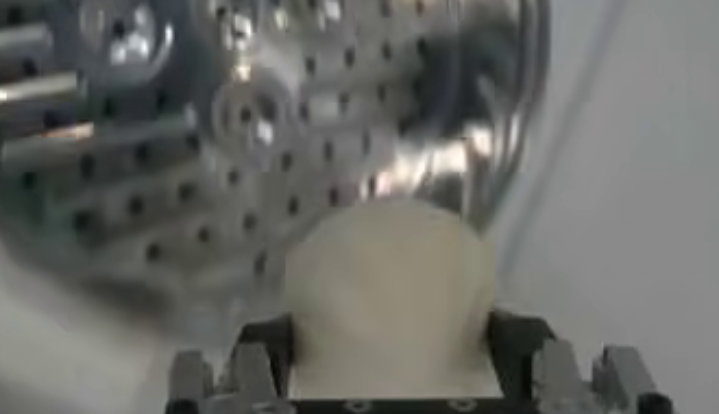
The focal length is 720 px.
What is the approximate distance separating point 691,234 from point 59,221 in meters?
0.412

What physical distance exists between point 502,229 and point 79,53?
40.9 cm

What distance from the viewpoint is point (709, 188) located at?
51.7 cm

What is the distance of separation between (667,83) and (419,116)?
0.314 meters

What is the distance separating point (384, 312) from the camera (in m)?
0.226

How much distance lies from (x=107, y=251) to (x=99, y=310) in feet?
0.186

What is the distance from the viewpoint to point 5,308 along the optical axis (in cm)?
26.1

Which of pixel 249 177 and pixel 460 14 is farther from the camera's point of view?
pixel 460 14

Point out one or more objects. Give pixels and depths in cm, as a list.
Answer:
- perforated steaming tray (181, 14): 33.7 cm

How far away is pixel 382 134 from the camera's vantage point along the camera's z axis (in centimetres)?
39.0

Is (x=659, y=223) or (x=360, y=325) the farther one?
(x=659, y=223)

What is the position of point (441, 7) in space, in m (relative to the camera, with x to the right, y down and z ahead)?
(0.046, -0.111, 0.396)

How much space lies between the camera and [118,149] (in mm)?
327

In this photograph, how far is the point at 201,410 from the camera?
0.162 metres

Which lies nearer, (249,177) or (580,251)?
(249,177)

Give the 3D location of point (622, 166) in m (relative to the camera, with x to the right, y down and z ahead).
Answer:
(0.216, -0.034, 0.591)

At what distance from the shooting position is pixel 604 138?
62.2cm

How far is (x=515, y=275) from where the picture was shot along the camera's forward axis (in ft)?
2.000
